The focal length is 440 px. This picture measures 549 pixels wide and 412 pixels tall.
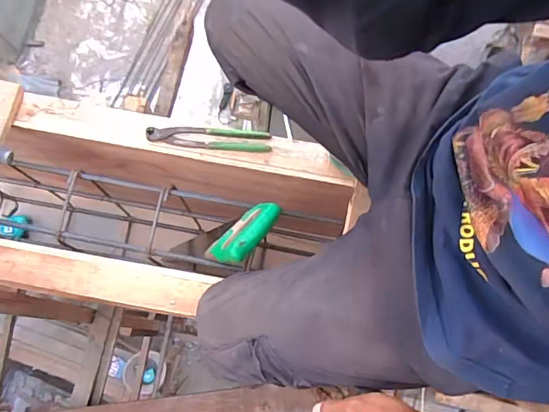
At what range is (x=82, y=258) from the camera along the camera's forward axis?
736 mm

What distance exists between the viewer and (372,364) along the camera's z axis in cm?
50.6

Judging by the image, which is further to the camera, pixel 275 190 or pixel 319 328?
pixel 275 190

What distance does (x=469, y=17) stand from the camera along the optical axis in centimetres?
30.4

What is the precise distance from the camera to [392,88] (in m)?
0.503

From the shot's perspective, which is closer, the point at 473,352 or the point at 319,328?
the point at 473,352

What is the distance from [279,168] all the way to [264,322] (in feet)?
1.053

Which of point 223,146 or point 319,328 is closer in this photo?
point 319,328

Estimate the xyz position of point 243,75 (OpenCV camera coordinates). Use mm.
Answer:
(-40, -164, 561)

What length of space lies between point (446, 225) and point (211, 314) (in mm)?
327

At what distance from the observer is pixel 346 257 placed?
53.1 centimetres

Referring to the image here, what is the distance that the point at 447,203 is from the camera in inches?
16.87

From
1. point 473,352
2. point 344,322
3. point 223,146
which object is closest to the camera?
point 473,352

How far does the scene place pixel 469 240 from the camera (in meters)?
0.404

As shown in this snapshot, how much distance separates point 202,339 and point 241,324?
0.217 feet

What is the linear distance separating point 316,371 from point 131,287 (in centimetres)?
35.8

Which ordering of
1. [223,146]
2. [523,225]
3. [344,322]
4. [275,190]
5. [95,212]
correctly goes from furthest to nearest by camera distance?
[95,212] → [275,190] → [223,146] → [344,322] → [523,225]

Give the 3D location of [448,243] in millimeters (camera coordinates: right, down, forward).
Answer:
(166, 37, 428)

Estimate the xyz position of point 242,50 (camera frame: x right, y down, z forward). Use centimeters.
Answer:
(-4.0, -19.0, 54.8)

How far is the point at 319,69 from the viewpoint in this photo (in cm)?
52.1

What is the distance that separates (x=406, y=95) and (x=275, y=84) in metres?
0.155

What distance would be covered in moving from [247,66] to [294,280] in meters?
0.276

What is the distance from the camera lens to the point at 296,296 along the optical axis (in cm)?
55.1
